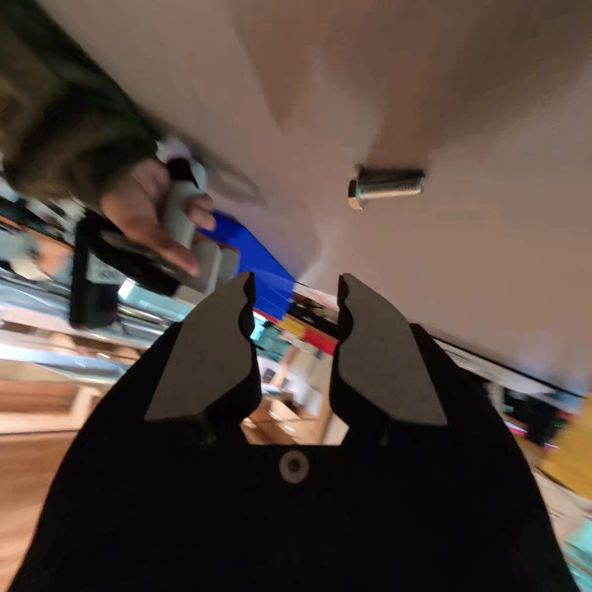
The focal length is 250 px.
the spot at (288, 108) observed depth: 12.7 cm
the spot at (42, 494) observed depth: 251.3 cm
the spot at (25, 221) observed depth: 204.6 cm
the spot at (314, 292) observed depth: 63.1 cm
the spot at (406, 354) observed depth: 7.9 cm
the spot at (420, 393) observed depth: 6.7 cm
